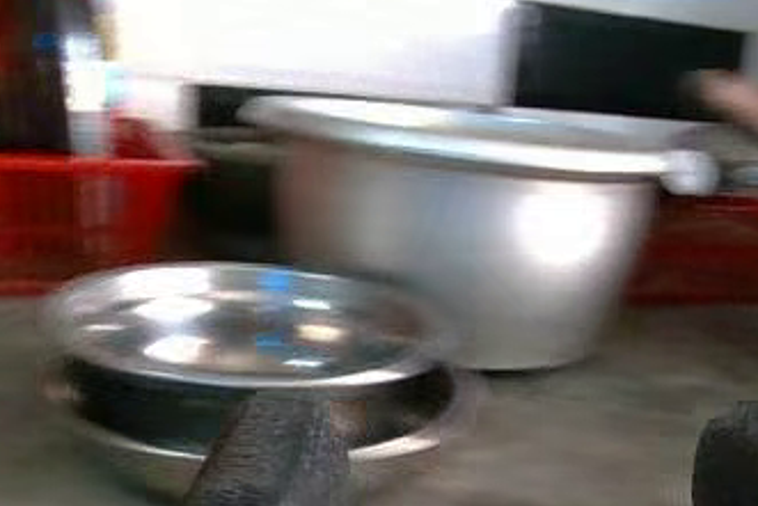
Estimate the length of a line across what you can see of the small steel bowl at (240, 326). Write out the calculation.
Real size ≈ 15.8 cm
Edge pixels: (44, 314), (453, 340)
Size in the image = √((453 - 44)² + (340 - 314)²) = 410 px
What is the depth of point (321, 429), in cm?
9.5
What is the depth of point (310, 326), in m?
0.417
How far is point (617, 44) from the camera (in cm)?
87.2
